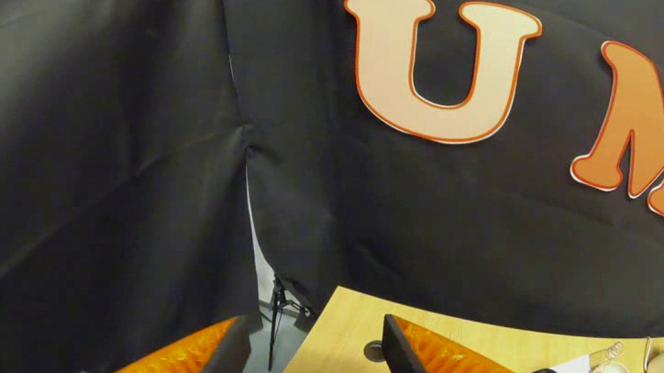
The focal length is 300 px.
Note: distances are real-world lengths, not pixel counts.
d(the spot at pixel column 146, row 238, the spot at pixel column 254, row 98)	45.9 centimeters.
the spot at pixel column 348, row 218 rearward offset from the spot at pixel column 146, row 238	24.9 centimeters.
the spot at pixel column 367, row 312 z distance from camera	59.1 centimeters.
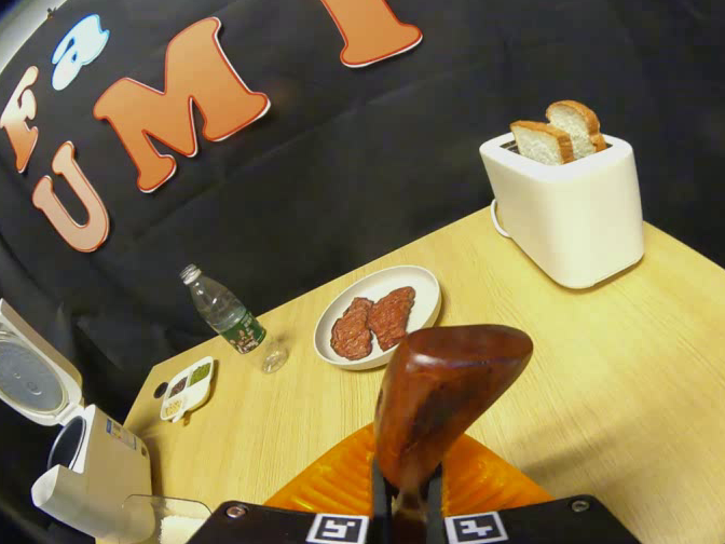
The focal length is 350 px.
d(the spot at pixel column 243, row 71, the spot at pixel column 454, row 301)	53.7 centimeters.
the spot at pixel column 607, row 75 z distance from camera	40.2 centimeters.
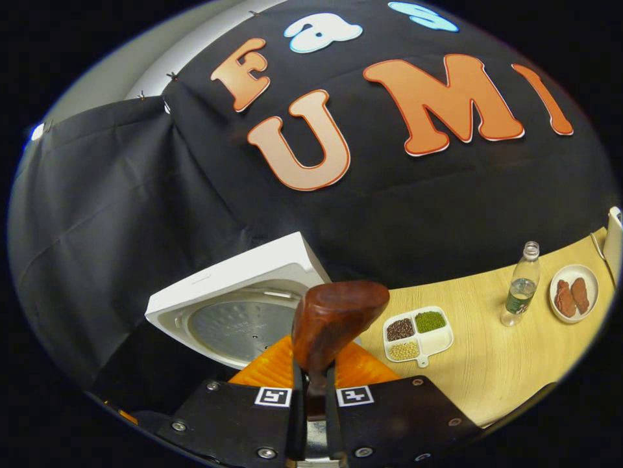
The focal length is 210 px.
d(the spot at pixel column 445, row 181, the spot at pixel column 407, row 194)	7.1 centimeters.
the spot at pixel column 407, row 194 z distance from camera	31.1 centimeters.
